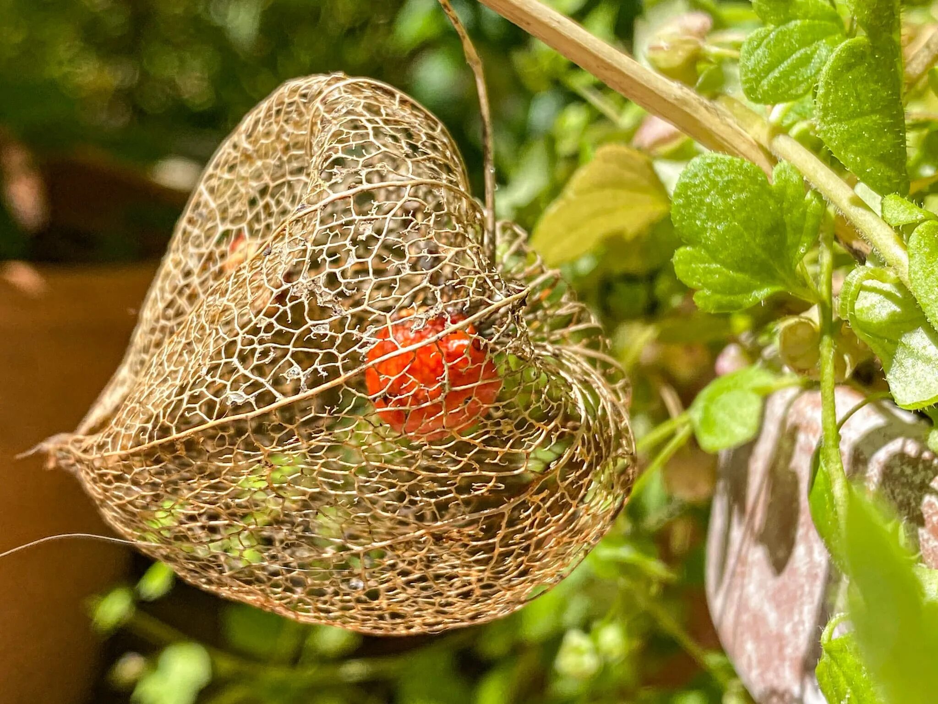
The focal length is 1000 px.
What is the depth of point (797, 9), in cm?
8.4
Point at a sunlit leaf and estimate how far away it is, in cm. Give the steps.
Pixel: (741, 231)
Edge pixels: (739, 308), (741, 160)
Size in pixels = sqrt((741 - 739)^2 + (308 - 160)^2) = 148 px
Physical size ≈ 1.2 cm
Depth = focal length * physical size / size in pixels = 1000 * 1.2 / 148 = 8.1 cm
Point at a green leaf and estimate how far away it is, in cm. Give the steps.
Pixel: (864, 115)
Edge pixels: (845, 42), (885, 192)
Size in pixels = sqrt((885 - 845)^2 + (192 - 42)^2) = 155 px
Physical size ≈ 1.2 cm
Depth = focal length * physical size / size in pixels = 1000 * 1.2 / 155 = 7.7 cm
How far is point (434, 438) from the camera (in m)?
0.09
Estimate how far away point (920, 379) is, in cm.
7.7
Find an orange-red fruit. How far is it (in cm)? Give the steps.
Pixel: (431, 377)
Edge pixels: (366, 369), (501, 387)
Size in pixels = sqrt((501 - 366)^2 + (387 - 369)^2) = 136 px
Physical size ≈ 1.2 cm
Depth = focal length * physical size / size in pixels = 1000 * 1.2 / 136 = 8.8 cm
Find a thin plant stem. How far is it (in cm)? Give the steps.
Pixel: (829, 376)
Edge pixels: (826, 219), (841, 531)
Size in pixels = sqrt((841 - 826)^2 + (531 - 219)^2) = 312 px
Physical size ≈ 2.6 cm
Depth = focal length * physical size / size in pixels = 1000 * 2.6 / 312 = 8.3 cm
